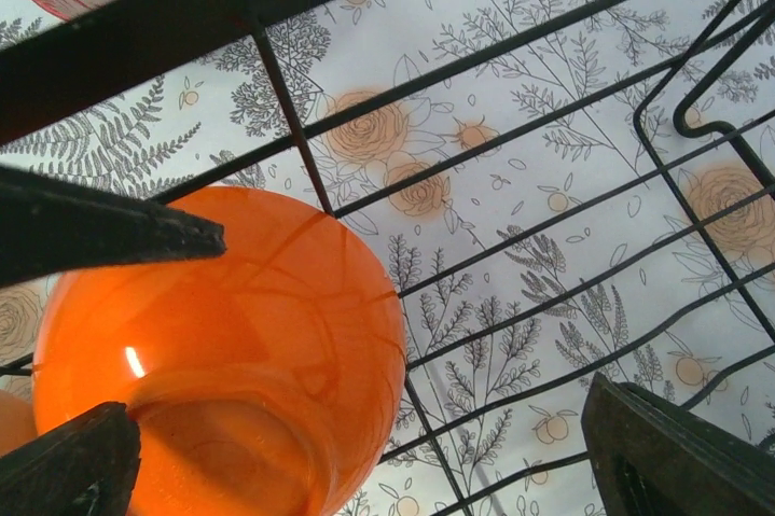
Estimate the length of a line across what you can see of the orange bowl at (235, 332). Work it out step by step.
True size ≈ 9.8 cm
Edge pixels: (36, 351), (405, 351)
Apparent size = 405 - 36 = 369 px
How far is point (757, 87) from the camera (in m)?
0.217
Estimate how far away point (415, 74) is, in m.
0.232
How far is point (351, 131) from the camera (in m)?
0.227
